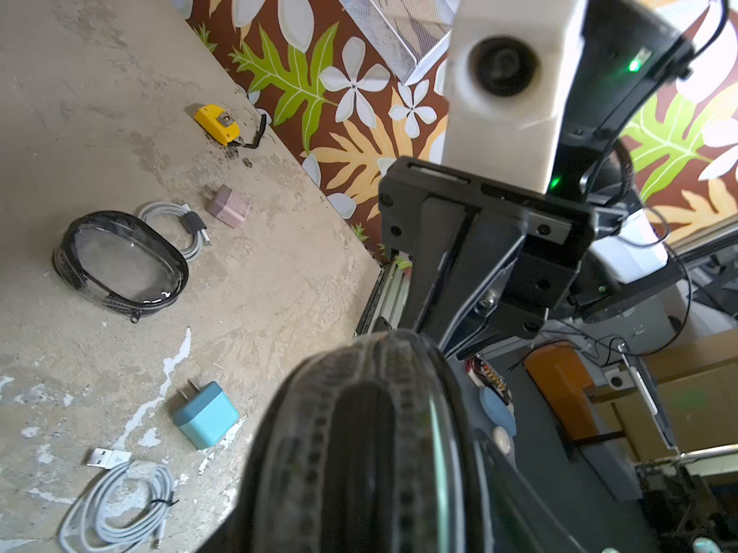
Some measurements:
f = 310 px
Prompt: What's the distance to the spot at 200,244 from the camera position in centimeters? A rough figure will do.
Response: about 41 centimetres

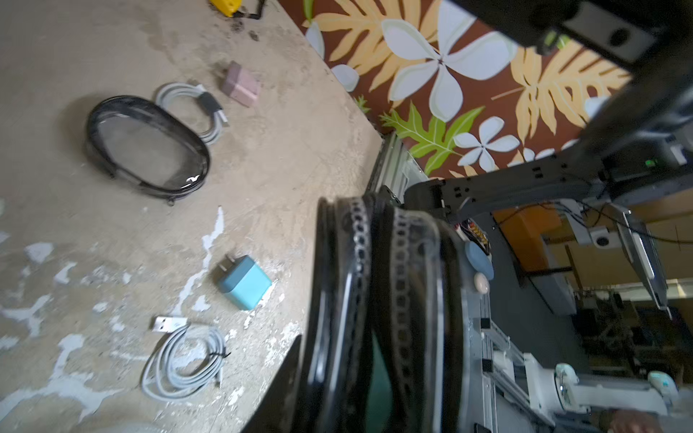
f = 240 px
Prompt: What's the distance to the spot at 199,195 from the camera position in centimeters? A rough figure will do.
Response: about 29 centimetres

